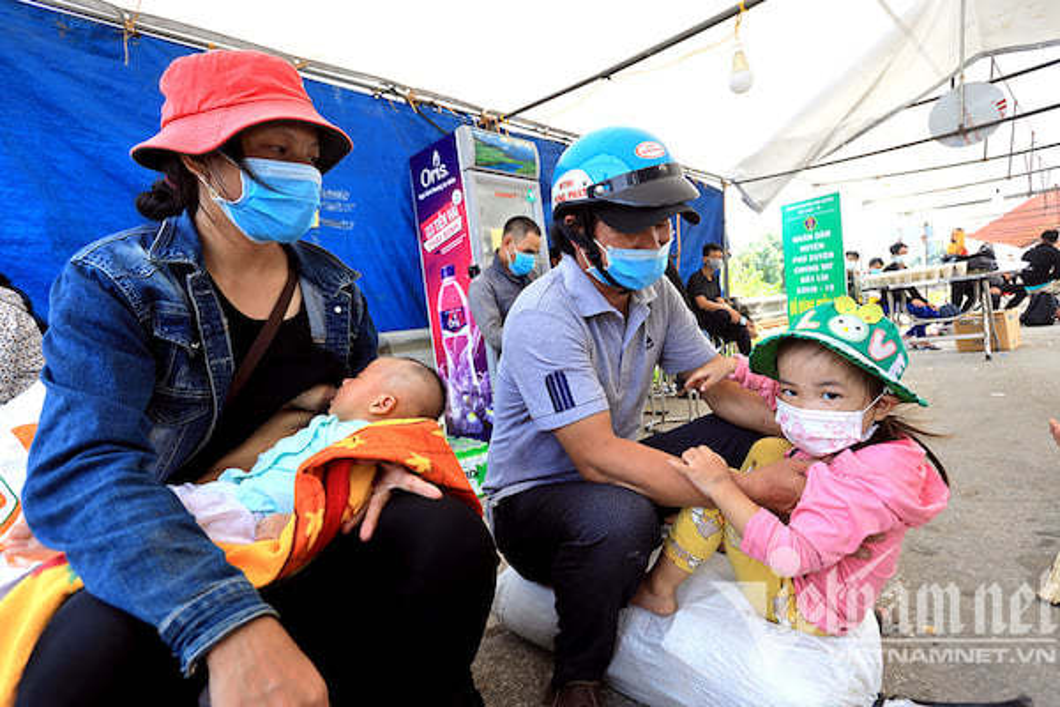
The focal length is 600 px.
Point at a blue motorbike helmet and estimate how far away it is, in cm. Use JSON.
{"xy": [617, 188], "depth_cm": 104.3}
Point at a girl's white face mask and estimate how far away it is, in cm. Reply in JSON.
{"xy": [824, 428], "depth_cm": 93.0}
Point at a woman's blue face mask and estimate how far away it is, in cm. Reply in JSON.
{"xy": [274, 200], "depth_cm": 84.2}
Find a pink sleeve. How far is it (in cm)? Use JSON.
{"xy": [818, 524], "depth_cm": 85.5}
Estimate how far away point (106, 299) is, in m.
0.715
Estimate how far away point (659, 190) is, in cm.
104.0
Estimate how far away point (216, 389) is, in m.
0.828
